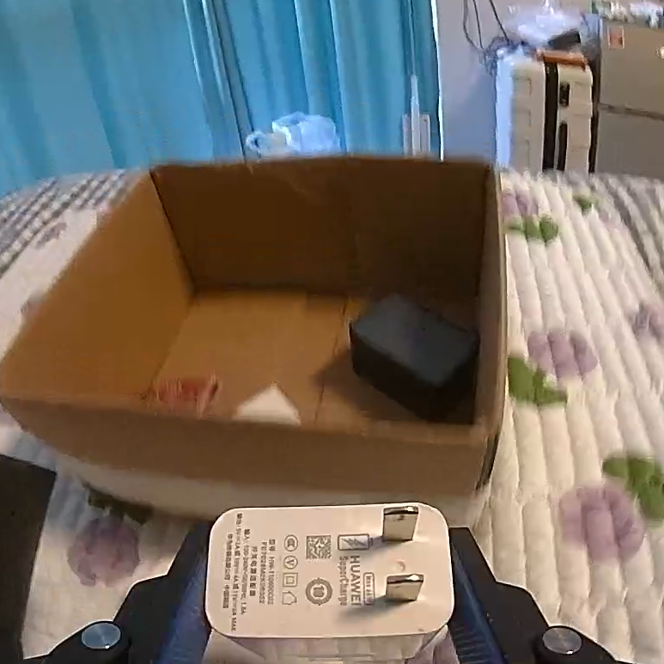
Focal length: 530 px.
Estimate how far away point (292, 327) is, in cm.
34.9
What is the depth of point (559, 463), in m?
0.256
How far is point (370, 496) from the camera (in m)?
0.202
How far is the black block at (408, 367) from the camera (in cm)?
29.5
